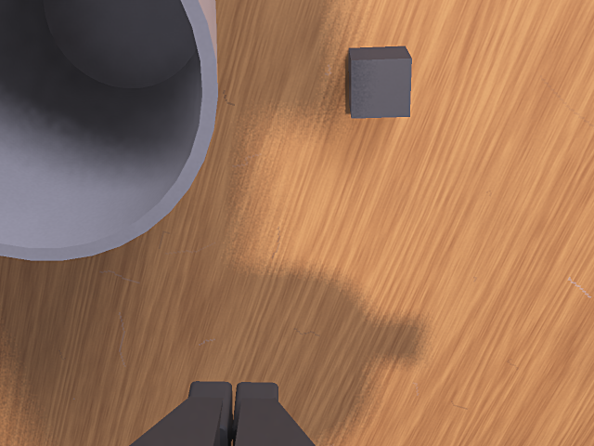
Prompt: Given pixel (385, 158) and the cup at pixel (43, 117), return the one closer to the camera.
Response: cup at pixel (43, 117)

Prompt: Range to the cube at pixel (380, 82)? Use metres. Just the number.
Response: 0.213

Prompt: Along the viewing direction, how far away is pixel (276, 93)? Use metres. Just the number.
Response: 0.232

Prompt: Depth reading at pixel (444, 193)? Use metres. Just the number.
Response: 0.246

